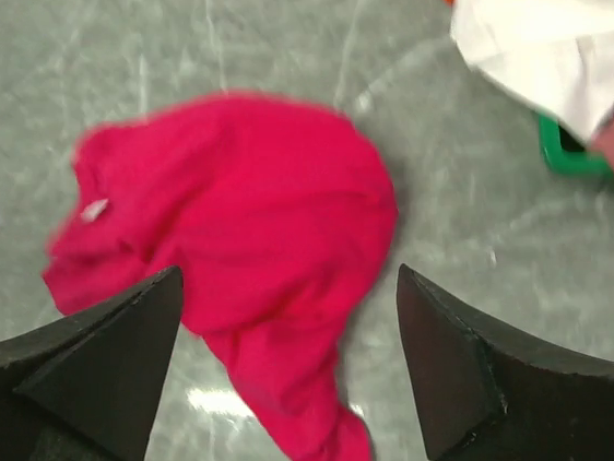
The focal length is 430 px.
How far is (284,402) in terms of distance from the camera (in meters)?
0.349

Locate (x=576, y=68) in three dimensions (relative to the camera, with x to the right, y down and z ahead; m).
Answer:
(0.183, -0.110, 0.289)

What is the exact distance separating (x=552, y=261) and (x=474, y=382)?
304 mm

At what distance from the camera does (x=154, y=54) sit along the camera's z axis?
511mm

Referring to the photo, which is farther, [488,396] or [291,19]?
[291,19]

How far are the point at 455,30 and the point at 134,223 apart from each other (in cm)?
33.6

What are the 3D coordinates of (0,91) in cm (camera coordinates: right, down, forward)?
(-43.7, -19.9, 59.9)

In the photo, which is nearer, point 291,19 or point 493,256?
point 493,256

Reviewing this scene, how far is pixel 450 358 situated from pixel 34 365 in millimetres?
80

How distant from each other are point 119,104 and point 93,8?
159 millimetres

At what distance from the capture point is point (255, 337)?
0.366m

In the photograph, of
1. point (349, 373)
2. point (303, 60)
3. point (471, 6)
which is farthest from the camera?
point (303, 60)

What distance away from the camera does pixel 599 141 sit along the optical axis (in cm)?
28.8

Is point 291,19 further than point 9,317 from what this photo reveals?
No

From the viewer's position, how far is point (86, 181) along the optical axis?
49.1 cm

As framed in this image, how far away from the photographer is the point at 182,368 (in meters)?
0.434

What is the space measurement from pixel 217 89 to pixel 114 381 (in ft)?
1.391

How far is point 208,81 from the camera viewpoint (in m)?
0.478

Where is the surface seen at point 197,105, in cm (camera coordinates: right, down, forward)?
(-11.3, -12.9, 43.9)

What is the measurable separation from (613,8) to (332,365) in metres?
0.324

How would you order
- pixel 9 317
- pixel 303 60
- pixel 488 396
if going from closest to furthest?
1. pixel 488 396
2. pixel 303 60
3. pixel 9 317

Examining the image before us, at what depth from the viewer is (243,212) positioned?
0.382 m

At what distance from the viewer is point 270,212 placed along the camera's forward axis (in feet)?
1.218
